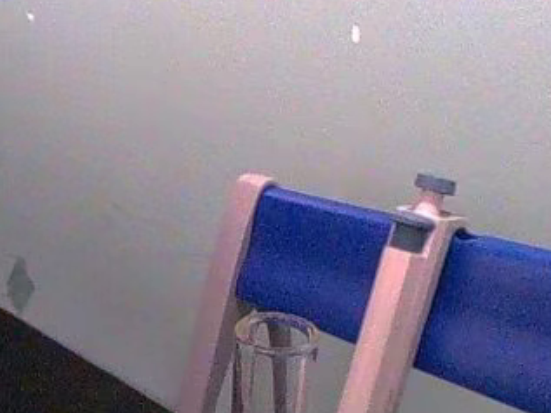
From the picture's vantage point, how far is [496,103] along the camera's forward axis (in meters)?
0.41

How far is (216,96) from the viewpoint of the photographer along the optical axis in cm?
57.2

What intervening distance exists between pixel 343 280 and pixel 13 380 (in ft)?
1.56

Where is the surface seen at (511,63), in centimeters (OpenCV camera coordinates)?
(13.6, -8.3, 40.6)

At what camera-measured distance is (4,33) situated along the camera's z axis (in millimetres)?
785

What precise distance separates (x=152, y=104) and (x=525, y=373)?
0.43 metres

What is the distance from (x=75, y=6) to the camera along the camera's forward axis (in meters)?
0.69

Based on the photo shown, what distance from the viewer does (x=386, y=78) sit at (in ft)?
1.52

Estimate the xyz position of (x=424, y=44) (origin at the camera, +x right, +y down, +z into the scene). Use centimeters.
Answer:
(9.4, -10.2, 44.1)

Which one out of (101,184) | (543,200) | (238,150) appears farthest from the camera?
(101,184)

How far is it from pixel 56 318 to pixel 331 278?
535mm

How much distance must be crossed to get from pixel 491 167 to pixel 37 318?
61.3 centimetres

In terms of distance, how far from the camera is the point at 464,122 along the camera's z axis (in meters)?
0.43

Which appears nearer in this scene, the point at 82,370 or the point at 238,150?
the point at 238,150

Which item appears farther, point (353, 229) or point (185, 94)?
point (185, 94)

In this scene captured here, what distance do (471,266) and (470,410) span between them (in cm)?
17.7

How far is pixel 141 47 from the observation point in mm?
627

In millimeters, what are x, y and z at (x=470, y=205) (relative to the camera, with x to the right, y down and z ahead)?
(121, 0, 435)

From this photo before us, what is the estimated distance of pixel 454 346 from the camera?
315 mm

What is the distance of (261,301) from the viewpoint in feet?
1.29

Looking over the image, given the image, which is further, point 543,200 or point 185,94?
point 185,94

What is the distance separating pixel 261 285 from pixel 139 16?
337 mm

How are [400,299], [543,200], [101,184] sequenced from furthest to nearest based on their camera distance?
[101,184]
[543,200]
[400,299]
